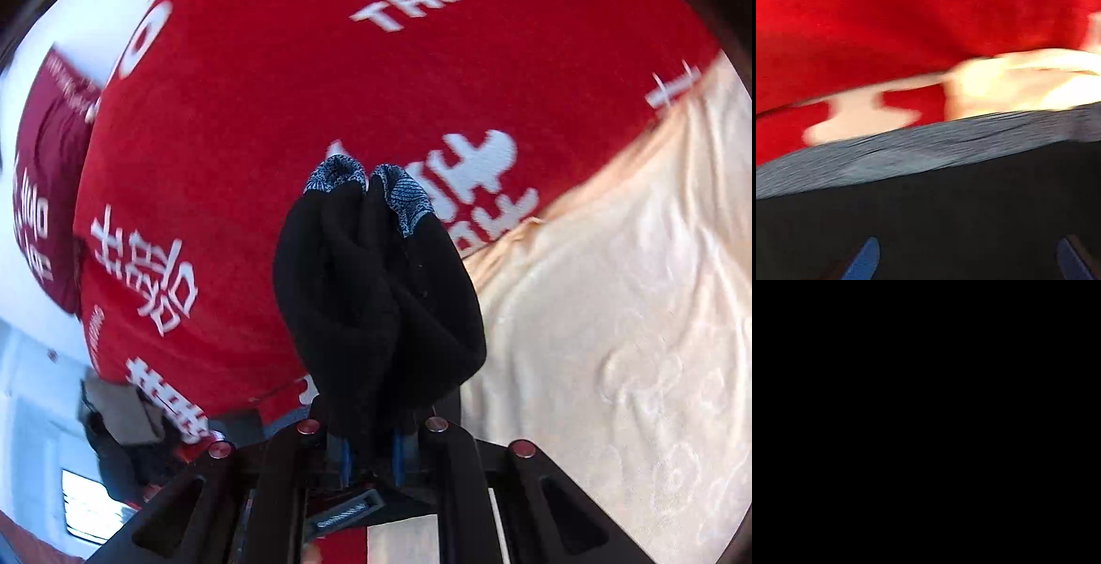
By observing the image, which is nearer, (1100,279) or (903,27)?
(1100,279)

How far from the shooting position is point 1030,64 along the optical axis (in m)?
0.213

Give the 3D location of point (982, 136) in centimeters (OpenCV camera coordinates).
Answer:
(4.4, -0.3, 19.5)

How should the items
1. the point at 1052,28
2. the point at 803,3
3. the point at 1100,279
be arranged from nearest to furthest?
the point at 1100,279 < the point at 803,3 < the point at 1052,28

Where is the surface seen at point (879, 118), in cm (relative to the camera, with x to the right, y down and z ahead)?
(-4.6, -2.0, 22.1)

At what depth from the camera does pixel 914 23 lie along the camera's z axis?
0.168 meters

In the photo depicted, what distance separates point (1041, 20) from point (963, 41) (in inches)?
2.80

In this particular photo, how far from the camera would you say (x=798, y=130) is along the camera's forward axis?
223 millimetres

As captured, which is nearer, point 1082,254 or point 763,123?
point 1082,254

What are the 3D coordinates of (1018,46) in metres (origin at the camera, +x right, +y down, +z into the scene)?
(0.081, -0.091, 0.208)

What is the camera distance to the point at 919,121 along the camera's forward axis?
0.219 meters

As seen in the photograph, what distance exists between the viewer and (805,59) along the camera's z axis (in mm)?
174

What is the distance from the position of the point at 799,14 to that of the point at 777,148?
13.9 centimetres

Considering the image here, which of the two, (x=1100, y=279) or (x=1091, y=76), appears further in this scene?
(x=1091, y=76)

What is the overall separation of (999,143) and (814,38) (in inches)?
6.63

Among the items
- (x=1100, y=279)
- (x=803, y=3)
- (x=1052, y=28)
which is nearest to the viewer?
(x=1100, y=279)

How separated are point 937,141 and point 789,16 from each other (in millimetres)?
155

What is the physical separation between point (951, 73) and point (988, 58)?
0.038 metres

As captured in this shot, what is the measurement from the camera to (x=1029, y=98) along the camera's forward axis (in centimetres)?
20.9

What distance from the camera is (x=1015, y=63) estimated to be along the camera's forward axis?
214 millimetres

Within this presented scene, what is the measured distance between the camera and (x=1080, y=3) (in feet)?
0.501

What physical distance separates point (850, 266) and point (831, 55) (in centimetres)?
15.6

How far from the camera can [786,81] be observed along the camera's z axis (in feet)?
0.623
